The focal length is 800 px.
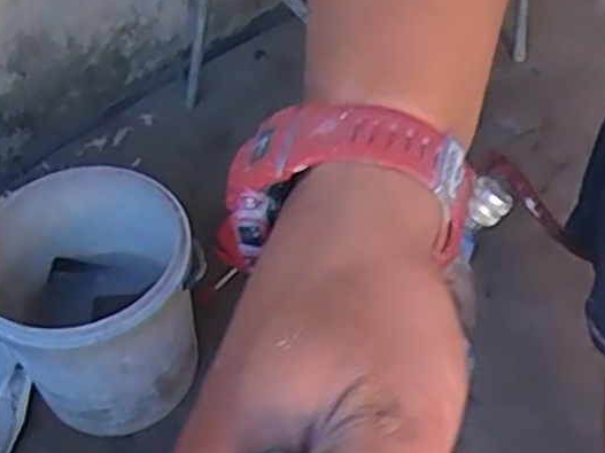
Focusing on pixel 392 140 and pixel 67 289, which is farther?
pixel 67 289

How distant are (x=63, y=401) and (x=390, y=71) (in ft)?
3.099

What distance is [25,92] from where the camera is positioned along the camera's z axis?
1.373 meters

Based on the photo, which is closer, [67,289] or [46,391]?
[46,391]

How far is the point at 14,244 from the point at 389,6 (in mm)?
935

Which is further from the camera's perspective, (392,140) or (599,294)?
(599,294)

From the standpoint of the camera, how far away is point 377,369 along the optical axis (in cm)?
18.5

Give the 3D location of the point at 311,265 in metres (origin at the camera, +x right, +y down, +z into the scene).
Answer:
(0.002, 0.010, 0.212)

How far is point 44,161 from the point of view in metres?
1.442

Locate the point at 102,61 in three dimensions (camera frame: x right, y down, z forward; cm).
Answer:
(-37.0, -30.7, 145.5)

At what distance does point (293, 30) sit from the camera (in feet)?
5.444

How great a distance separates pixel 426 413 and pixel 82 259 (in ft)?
3.492

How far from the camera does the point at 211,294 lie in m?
1.265

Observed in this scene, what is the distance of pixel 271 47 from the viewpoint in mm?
1634

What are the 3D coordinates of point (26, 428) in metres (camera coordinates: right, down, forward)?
(-0.386, 0.283, 1.096)

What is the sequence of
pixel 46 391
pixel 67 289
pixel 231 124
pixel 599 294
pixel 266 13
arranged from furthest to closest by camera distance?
pixel 266 13
pixel 231 124
pixel 67 289
pixel 46 391
pixel 599 294

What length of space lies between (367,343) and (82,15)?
1302 mm

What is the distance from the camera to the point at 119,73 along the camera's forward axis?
1.505m

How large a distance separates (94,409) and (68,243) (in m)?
0.245

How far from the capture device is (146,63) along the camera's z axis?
154.0cm

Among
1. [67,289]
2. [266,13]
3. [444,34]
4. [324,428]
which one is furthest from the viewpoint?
[266,13]

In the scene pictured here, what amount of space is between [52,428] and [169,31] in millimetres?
798

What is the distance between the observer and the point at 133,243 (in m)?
1.209
